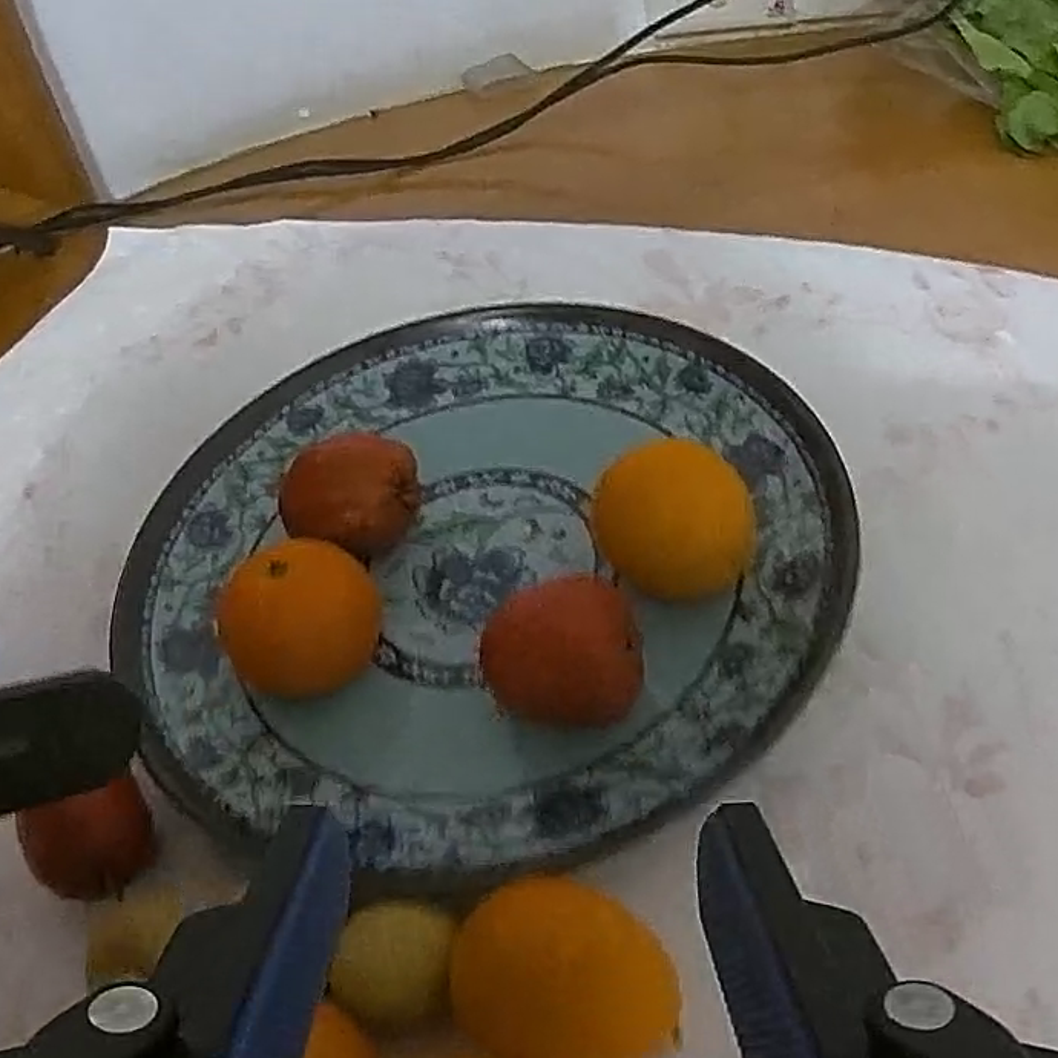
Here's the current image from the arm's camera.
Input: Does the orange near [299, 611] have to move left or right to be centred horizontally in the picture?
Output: right
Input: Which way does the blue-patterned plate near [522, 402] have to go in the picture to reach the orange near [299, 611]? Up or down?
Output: down
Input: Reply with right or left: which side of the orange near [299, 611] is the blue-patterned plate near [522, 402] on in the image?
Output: right
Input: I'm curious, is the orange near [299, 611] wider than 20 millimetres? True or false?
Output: true
